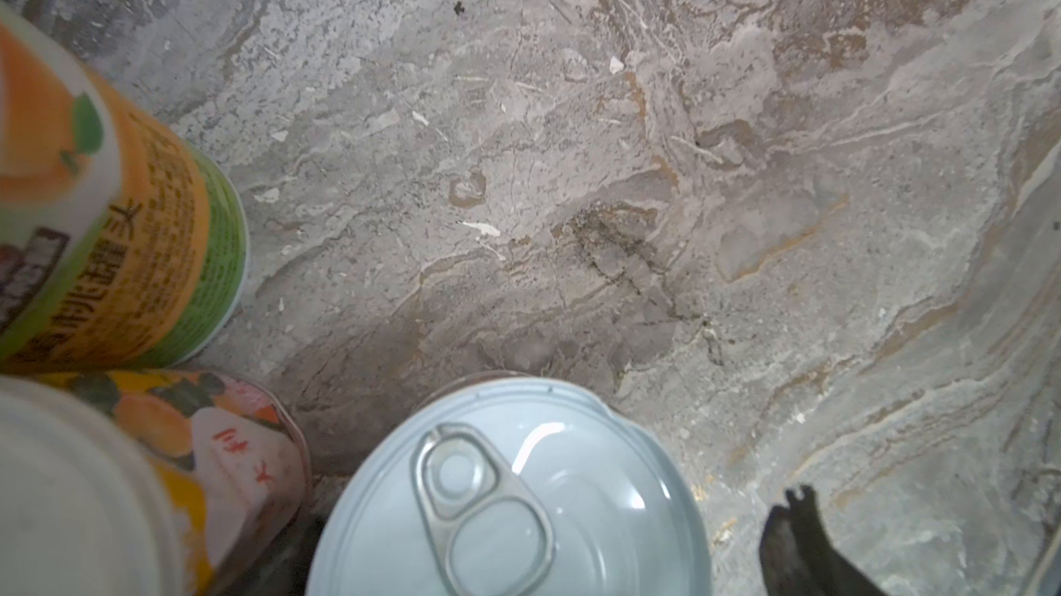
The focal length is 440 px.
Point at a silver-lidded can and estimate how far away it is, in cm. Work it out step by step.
Pixel: (515, 539)
Edges: (330, 519), (700, 519)
Apparent size = 700 − 330 = 370 px
Real size ≈ 6.9 cm
Distance = focal length × real size / apparent size = 440 × 6.9 / 370 = 8.2 cm
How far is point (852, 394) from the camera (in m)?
0.169
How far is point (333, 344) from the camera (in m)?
0.138
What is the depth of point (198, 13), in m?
0.144
